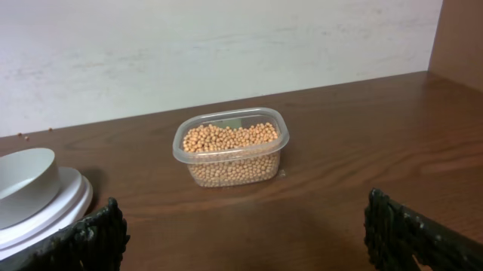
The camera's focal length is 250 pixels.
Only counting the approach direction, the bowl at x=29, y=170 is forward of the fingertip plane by 23 centimeters.
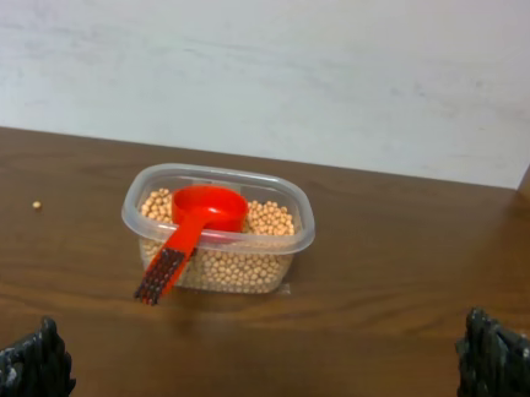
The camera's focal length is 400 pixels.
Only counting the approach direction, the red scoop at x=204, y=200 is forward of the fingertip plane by 25 centimeters.
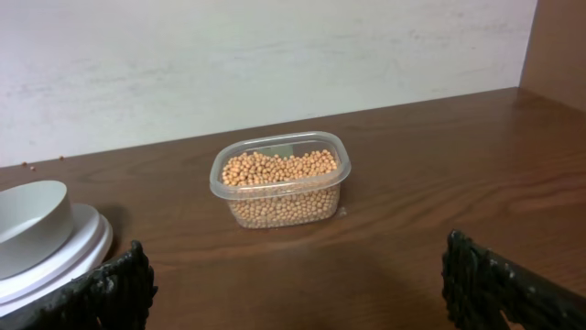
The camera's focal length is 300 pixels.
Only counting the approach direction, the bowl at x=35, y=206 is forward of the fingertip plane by 23 centimeters.
